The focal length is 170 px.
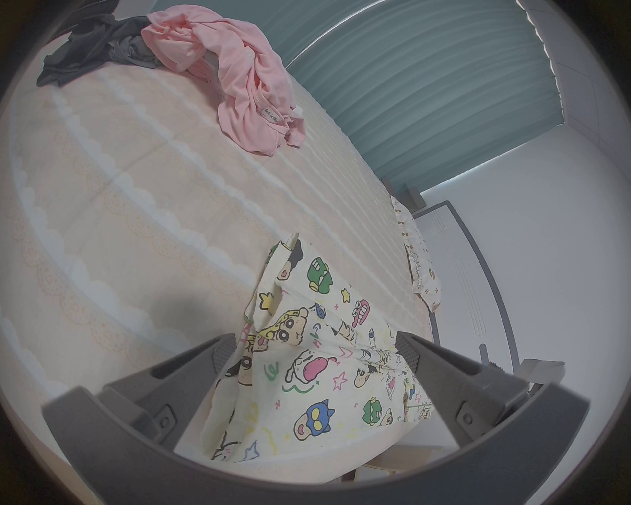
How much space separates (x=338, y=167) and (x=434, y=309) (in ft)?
3.255

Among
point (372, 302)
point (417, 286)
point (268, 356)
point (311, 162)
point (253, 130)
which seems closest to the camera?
point (268, 356)

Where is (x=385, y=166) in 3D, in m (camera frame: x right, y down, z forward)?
(0.658, -0.809, 1.426)

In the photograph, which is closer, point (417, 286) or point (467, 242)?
point (417, 286)

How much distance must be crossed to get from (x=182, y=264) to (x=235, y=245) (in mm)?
55

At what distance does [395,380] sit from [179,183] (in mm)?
438

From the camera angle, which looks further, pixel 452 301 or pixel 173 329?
pixel 452 301

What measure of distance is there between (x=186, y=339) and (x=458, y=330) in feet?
3.898

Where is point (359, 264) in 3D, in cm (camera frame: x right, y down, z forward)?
(9.4, 2.4, 35.4)

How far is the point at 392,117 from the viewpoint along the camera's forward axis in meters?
1.069

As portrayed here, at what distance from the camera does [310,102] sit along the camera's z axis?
710 mm

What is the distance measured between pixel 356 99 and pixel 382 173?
0.711 meters

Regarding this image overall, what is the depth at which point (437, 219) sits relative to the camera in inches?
48.85

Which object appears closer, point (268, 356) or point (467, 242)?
point (268, 356)

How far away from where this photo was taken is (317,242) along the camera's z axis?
26.4 centimetres

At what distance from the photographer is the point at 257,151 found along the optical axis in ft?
0.751

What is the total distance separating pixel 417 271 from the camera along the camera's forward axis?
2.469ft

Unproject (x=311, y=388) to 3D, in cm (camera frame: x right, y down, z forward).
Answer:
(-0.4, 13.1, 13.9)

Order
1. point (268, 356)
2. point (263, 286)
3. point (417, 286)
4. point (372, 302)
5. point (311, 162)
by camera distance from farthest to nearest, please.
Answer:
point (417, 286)
point (311, 162)
point (372, 302)
point (263, 286)
point (268, 356)

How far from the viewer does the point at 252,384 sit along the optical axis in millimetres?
100

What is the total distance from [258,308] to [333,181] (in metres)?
0.378

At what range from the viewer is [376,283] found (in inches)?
15.25

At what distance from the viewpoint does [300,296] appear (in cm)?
15.2
